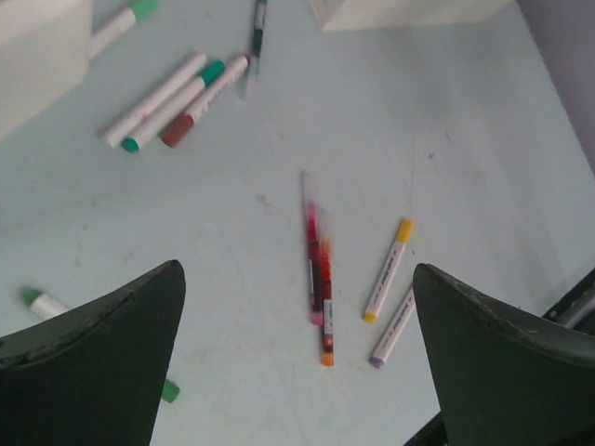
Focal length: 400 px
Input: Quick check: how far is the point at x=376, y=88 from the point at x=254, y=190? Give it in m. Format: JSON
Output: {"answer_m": 0.211}
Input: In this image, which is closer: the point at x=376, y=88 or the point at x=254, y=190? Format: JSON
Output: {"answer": "point at x=254, y=190"}
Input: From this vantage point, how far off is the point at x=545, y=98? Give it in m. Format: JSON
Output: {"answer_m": 0.653}
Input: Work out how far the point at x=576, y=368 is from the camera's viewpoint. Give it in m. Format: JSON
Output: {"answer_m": 0.061}
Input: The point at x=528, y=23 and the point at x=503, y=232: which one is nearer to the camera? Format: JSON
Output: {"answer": "point at x=503, y=232"}
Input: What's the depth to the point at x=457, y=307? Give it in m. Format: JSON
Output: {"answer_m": 0.108}
